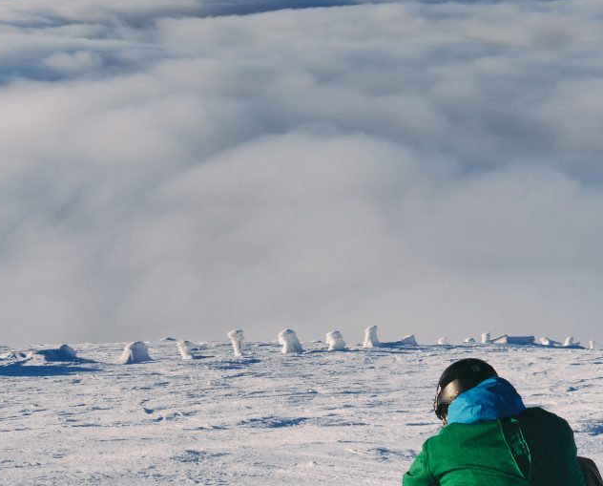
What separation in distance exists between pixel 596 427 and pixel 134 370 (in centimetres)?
616

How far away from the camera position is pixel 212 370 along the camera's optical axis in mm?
11956

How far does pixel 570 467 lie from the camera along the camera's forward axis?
3.09m

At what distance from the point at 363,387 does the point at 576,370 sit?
2.96m

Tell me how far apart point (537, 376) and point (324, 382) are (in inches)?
108

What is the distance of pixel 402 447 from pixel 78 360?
21.3 ft

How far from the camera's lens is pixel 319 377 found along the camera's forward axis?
1158cm

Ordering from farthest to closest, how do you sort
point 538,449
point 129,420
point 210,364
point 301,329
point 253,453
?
1. point 301,329
2. point 210,364
3. point 129,420
4. point 253,453
5. point 538,449

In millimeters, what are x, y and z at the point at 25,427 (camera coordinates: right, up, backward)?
(-2652, -1776, -8824)

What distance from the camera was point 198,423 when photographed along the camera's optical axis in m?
8.98

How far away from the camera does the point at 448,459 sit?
124 inches

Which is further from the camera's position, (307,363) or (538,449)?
(307,363)

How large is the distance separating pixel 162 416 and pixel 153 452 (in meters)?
1.76

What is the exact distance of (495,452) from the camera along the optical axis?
10.0 feet

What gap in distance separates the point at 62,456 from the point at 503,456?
5.20 meters

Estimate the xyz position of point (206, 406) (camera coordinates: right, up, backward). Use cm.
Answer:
(-103, -178, -987)

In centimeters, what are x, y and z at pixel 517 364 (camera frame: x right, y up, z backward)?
(300, -169, -1228)

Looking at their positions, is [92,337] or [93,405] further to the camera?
[92,337]

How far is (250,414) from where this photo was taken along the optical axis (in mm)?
9386

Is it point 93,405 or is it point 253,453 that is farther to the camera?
point 93,405

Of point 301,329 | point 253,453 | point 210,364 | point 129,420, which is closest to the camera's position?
point 253,453

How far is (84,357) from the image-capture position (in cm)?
1303

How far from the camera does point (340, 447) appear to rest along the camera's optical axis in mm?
7697
